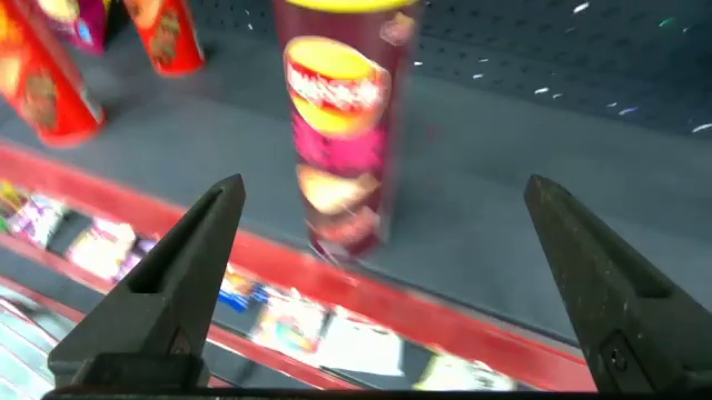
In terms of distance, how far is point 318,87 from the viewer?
16.5cm

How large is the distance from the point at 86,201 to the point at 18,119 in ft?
0.45

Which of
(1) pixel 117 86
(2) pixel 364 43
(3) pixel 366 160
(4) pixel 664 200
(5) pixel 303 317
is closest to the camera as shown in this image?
(2) pixel 364 43

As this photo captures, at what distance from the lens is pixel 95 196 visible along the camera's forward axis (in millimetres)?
356

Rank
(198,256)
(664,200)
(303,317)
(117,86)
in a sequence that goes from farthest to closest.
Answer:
(303,317)
(117,86)
(664,200)
(198,256)

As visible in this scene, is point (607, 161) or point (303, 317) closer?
point (607, 161)

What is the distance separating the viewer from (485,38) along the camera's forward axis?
1.405 feet

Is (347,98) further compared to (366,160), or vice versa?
(366,160)

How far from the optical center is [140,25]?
415mm

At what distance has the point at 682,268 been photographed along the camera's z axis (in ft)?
1.05

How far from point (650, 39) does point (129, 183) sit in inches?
20.91

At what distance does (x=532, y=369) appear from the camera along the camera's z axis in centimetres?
27.0

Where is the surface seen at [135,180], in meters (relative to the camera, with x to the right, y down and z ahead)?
(-0.212, -0.019, 0.348)

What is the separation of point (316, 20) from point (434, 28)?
1.130 feet

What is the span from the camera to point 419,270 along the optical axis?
0.977 feet

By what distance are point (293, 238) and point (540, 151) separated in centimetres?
28.7

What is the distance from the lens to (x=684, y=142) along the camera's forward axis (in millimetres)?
427

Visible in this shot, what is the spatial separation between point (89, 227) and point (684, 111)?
101.1 cm

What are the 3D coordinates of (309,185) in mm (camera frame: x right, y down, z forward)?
(-30, -10, 229)

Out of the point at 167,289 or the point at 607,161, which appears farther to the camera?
the point at 607,161

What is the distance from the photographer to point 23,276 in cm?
113.5

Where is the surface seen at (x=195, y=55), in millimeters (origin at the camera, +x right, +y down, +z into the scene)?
(-206, -184, 462)

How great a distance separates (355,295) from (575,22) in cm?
36.1
